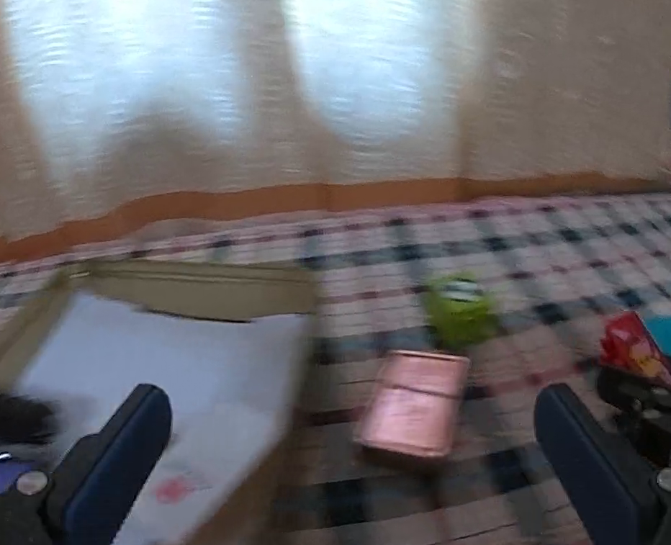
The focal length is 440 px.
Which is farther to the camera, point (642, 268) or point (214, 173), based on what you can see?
point (214, 173)

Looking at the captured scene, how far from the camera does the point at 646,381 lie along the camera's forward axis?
0.15m

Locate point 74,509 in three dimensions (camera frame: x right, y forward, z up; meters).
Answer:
(-0.046, 0.059, -0.042)

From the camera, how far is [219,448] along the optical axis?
17.9 cm

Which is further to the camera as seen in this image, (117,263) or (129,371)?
(117,263)

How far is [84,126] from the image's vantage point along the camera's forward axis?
0.35 meters

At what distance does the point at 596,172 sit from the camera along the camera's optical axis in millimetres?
458

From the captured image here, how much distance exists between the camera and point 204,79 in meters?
0.35

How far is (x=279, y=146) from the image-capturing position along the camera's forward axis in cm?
40.0

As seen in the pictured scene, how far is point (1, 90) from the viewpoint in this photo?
29.9cm

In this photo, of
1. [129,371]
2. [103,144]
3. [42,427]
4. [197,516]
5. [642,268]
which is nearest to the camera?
[197,516]

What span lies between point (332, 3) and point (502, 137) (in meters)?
0.22

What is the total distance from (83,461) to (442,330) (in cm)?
23.9

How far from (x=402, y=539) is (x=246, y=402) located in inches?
4.41

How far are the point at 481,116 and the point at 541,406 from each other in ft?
1.23

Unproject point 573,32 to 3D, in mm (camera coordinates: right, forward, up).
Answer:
(240, 351, 244)

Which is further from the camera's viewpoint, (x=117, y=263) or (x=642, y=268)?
(x=642, y=268)

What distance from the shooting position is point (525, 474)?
18.8cm

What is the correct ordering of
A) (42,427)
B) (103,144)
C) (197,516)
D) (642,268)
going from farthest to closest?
(103,144) > (642,268) > (42,427) > (197,516)

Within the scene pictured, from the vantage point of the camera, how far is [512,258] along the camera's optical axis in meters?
0.36

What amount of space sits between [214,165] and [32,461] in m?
0.31

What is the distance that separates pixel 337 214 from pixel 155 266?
20.6 cm

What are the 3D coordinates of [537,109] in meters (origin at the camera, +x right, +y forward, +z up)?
(0.212, 0.407, 0.171)
